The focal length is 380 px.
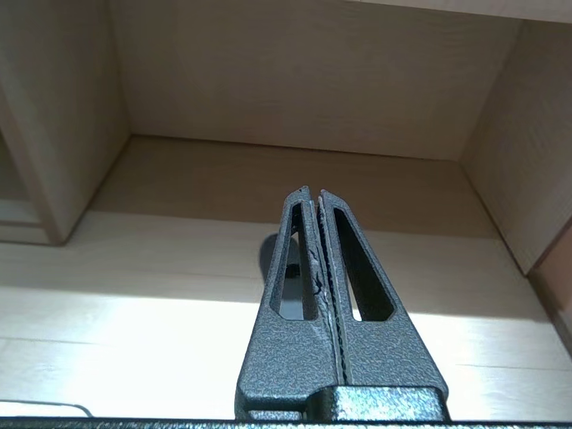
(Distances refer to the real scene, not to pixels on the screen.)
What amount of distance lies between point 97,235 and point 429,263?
86.2 centimetres

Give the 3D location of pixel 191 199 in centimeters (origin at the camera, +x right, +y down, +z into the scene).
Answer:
(-27.2, -4.2, 110.6)

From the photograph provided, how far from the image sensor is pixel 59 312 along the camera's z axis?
812mm

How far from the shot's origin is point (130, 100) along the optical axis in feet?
4.088

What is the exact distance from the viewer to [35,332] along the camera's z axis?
776 millimetres

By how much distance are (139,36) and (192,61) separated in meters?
0.161

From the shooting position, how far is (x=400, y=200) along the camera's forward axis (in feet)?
3.881

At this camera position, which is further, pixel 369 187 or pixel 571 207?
pixel 369 187

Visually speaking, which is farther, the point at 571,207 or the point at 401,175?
the point at 401,175

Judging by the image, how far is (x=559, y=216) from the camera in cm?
88.1

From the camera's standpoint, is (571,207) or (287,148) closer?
(571,207)

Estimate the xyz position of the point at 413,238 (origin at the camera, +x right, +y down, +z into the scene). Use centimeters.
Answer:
(35.3, 6.5, 106.7)

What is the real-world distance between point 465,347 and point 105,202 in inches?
38.54

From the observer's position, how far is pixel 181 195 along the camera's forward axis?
1115 millimetres

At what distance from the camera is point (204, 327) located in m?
0.817

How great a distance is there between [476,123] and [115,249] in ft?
3.818

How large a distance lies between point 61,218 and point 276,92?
2.340ft

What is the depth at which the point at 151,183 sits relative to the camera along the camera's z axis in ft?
3.753

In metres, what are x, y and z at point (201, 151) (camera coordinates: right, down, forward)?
(-0.282, -0.210, 1.284)

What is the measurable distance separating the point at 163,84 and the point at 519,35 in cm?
105.4

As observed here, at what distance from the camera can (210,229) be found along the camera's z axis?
102.8cm
